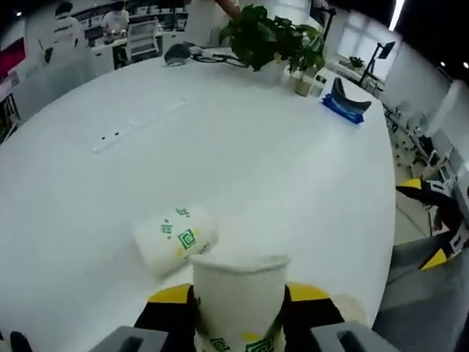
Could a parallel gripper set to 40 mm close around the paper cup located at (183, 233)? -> No.
